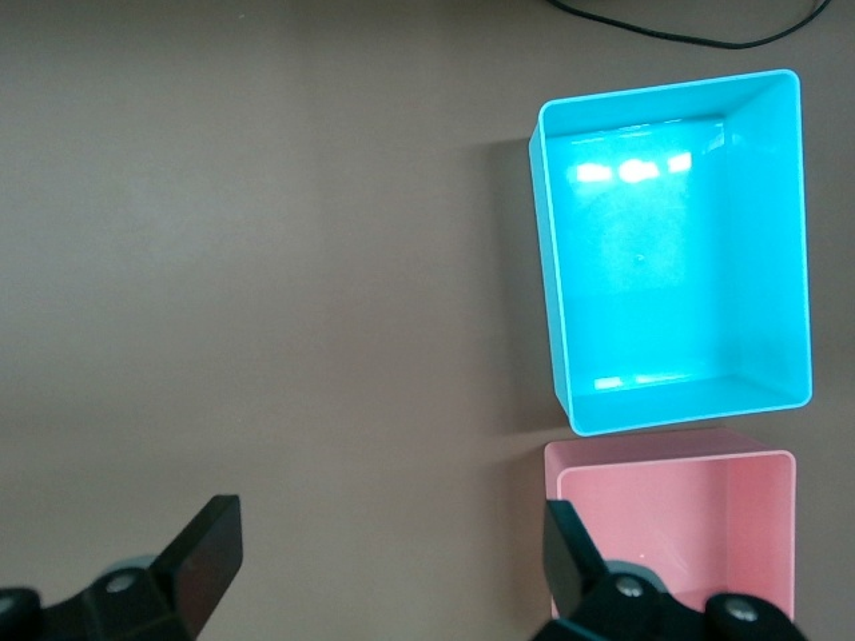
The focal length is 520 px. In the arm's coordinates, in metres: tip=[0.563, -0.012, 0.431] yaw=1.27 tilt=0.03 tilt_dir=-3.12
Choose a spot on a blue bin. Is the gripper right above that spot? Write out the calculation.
Blue bin: pixel (555, 266)
Spot straight below the gripper: (421, 340)
Error right in the picture ~ 0.134 m
Error up in the picture ~ 0.081 m
Picture right, in the arm's axes = (cos(yaw), sin(yaw)) = (cos(1.27), sin(1.27)) = (0.296, 0.955)
Picture up, in the arm's axes = (-sin(yaw), cos(yaw)) = (-0.955, 0.296)
Move = error right * picture right + error up * picture up = 0.134 * (0.296, 0.955) + 0.081 * (-0.955, 0.296) = (-0.038, 0.152) m
Goal = tip + move = (0.563, -0.012) + (-0.038, 0.152) = (0.525, 0.140) m
Distance to move = sqrt((-0.038)**2 + 0.152**2) = 0.157 m
Lined up (within 0.02 m)? 0.157 >= 0.02, so no
